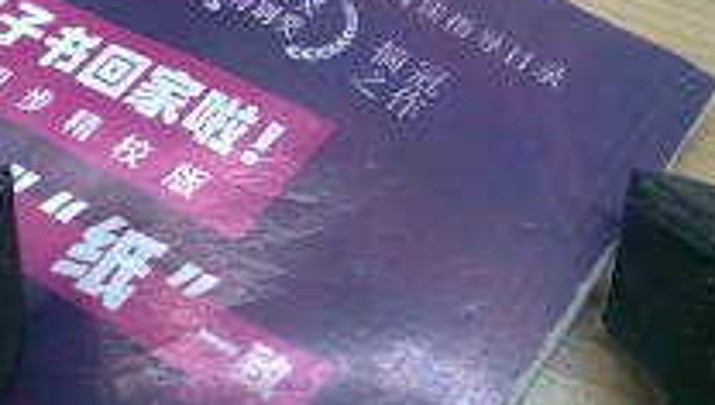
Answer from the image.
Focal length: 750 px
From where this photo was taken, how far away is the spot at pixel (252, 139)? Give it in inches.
4.3 inches.

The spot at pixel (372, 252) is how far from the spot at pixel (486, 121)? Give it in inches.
1.1 inches.

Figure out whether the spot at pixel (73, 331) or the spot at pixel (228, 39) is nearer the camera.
The spot at pixel (73, 331).

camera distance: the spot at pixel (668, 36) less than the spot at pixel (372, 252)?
No.

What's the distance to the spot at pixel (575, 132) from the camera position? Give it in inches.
4.4 inches.

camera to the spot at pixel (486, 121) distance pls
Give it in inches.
4.4 inches.

